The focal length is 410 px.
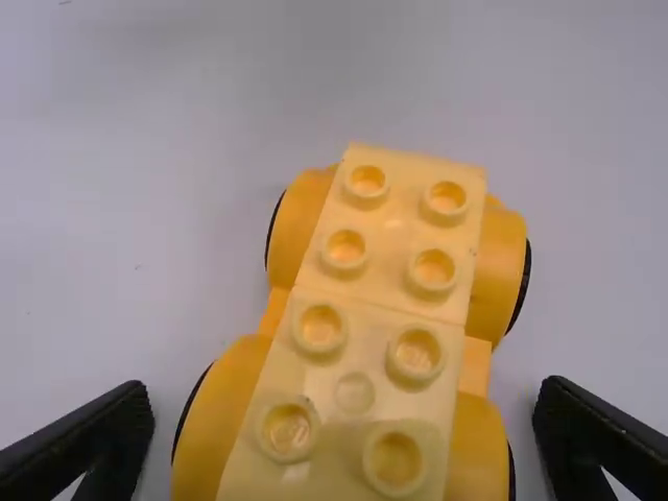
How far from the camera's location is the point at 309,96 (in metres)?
0.16

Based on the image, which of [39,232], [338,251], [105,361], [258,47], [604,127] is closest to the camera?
[338,251]

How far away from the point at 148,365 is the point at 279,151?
0.265 ft

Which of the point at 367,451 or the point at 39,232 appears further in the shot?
the point at 39,232

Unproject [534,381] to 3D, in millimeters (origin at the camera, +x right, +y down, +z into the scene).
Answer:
(50, 33, 105)

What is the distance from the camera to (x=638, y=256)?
12.3cm

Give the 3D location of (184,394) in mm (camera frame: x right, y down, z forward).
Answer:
(-41, 36, 104)

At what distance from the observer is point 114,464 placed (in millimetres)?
82

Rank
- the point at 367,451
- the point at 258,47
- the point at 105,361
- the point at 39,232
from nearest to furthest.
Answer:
the point at 367,451 → the point at 105,361 → the point at 39,232 → the point at 258,47

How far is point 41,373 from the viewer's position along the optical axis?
0.349 ft

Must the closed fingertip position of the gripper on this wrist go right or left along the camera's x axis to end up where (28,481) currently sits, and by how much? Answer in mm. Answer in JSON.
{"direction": "left", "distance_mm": 47}

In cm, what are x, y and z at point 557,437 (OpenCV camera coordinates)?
(4.6, 3.9, 8.6)

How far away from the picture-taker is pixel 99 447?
0.07 meters

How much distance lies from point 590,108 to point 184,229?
15.5 centimetres

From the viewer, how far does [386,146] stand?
14.5cm

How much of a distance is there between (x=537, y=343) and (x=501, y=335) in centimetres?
2.7

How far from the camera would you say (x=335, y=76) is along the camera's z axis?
16.4cm

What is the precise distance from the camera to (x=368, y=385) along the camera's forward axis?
6.8cm

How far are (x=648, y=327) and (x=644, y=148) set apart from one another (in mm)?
70

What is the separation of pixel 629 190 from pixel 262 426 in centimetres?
13.9

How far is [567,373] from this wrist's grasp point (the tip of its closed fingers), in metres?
0.06

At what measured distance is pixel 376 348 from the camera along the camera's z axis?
71 millimetres

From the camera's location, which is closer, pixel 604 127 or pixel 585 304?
pixel 585 304

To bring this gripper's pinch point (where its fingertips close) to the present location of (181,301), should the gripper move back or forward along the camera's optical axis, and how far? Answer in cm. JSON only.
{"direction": "forward", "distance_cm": 2.2}

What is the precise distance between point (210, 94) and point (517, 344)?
0.464ft

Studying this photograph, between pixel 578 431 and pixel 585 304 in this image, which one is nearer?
pixel 578 431

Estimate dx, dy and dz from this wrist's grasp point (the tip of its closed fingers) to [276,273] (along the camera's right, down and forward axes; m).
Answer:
(-0.016, -0.030, 0.002)
